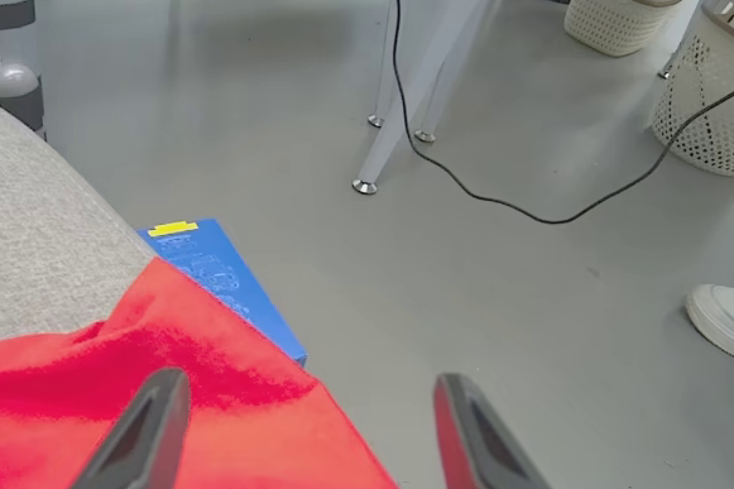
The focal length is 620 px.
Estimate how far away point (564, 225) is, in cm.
128.9
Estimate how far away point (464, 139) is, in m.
1.425
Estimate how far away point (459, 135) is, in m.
1.426
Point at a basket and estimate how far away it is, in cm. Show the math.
Pixel: (612, 23)
Endpoints: (568, 6), (658, 29)
Size in the image = sqrt((658 - 568)**2 + (29 - 6)**2) = 93 px
Physical size ~ 26.2 cm
Depth = focal length * physical size / size in the image = 620 * 26.2 / 93 = 174.7 cm
